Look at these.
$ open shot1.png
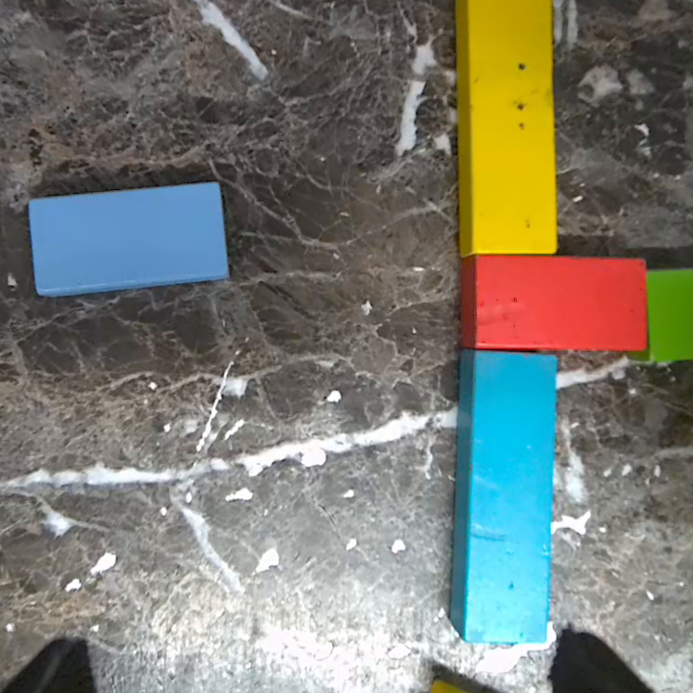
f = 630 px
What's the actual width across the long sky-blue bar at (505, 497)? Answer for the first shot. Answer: My estimate is 1.3 inches.
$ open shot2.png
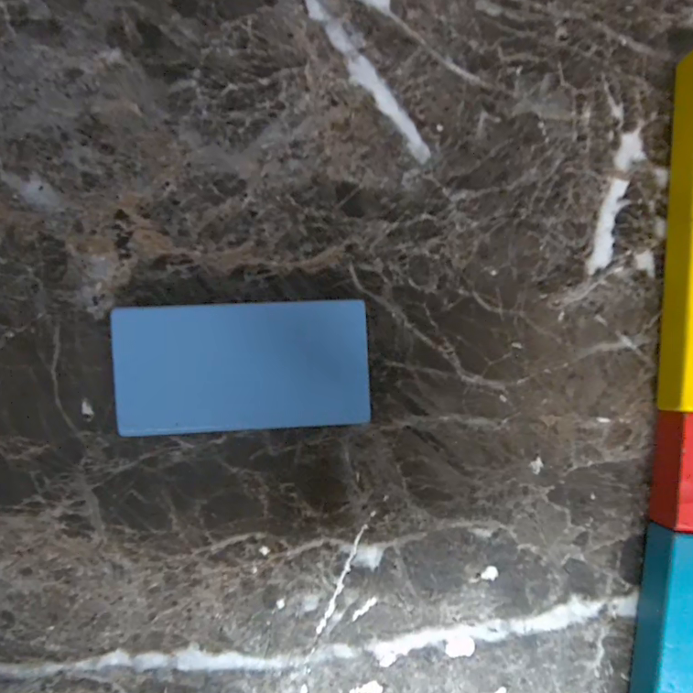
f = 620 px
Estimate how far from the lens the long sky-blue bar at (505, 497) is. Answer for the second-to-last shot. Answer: 8.1 inches.
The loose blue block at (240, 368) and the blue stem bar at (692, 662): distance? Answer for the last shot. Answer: It's about 5.4 inches.
